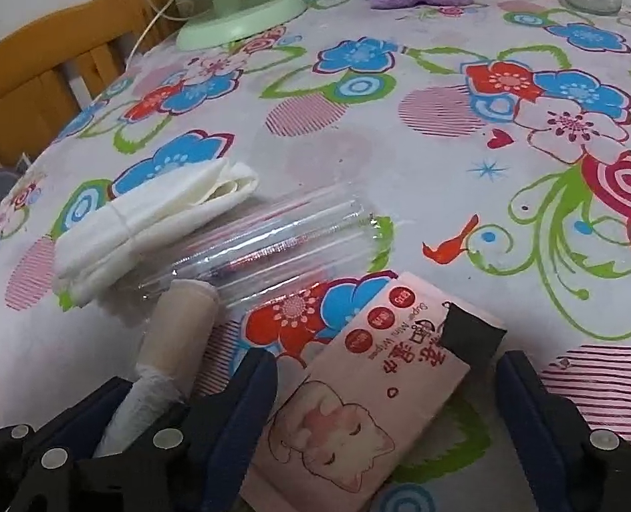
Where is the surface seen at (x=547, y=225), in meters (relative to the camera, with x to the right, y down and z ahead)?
(0.094, -0.013, 0.149)

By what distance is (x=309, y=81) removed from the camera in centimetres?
28.6

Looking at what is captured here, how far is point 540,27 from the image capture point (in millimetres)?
303

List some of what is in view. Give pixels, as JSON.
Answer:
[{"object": "clear zip bag", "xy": [270, 250]}]

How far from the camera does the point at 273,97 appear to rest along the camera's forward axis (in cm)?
27.8

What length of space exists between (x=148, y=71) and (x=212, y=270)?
378mm

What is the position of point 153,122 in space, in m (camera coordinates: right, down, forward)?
(-0.135, -0.106, 0.305)

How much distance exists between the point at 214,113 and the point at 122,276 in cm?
18.1

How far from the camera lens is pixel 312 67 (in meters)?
0.303

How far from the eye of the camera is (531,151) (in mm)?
181

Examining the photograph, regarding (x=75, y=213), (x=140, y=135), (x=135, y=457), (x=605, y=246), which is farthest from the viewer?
(x=140, y=135)

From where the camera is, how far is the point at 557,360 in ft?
0.367

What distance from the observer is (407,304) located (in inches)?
5.09

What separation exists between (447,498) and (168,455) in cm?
7.4

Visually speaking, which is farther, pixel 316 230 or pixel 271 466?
pixel 316 230

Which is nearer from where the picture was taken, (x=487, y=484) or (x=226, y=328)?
(x=487, y=484)

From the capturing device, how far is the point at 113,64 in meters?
0.612

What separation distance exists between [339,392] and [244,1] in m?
0.541
